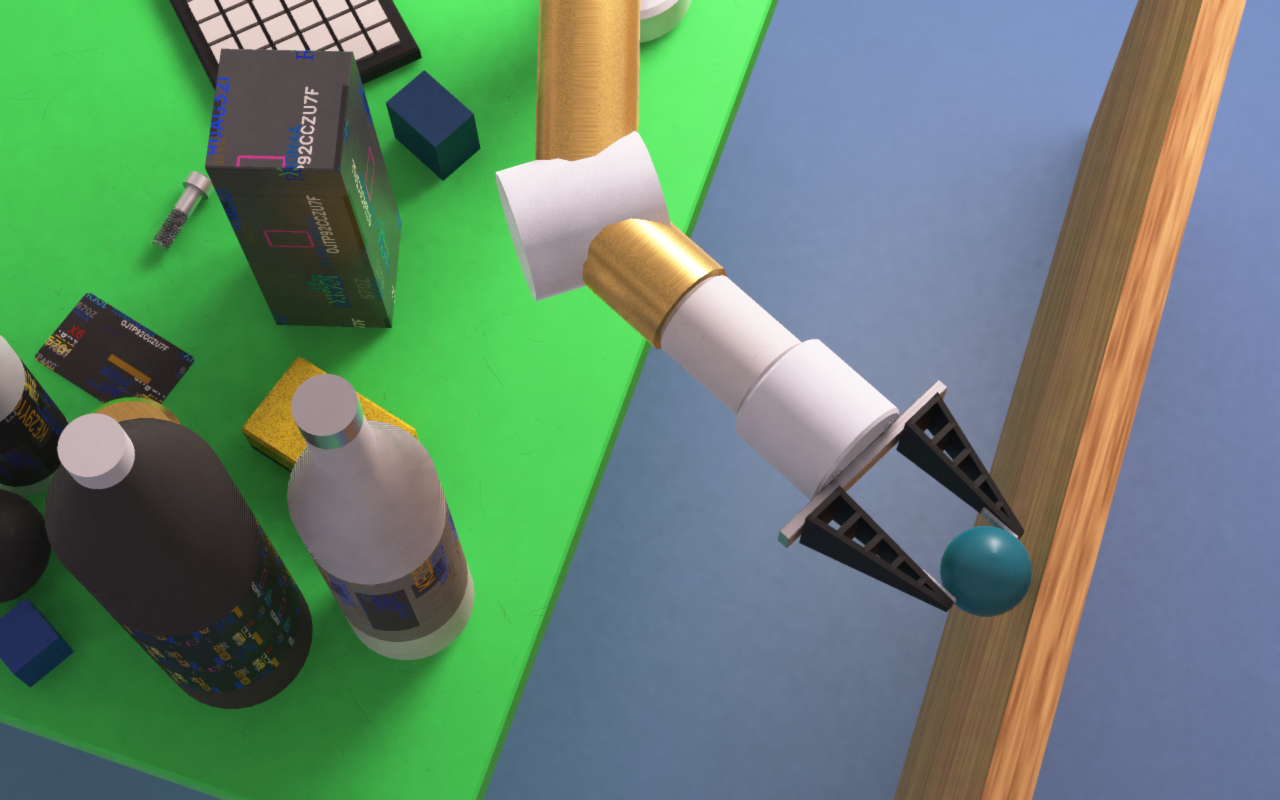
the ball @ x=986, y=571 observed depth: 86 centimeters
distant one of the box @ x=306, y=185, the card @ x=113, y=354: The card
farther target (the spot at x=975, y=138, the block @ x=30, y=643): The spot at x=975, y=138
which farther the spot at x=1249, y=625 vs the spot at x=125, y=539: The spot at x=1249, y=625
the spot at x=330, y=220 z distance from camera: 111 centimeters
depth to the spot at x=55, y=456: 119 centimeters
